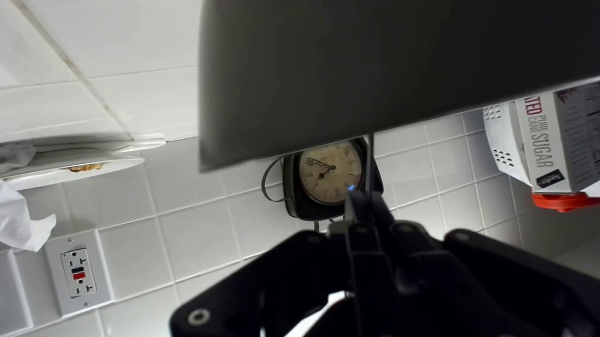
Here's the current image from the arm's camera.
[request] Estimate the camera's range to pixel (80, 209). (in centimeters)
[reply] 50.9 cm
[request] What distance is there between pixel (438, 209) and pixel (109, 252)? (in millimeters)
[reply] 621 mm
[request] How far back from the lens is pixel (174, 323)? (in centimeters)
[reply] 8.2 cm
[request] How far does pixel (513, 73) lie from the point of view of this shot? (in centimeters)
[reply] 5.1 cm
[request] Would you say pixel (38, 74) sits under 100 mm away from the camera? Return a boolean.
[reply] false
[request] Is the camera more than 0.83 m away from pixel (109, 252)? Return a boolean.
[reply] false
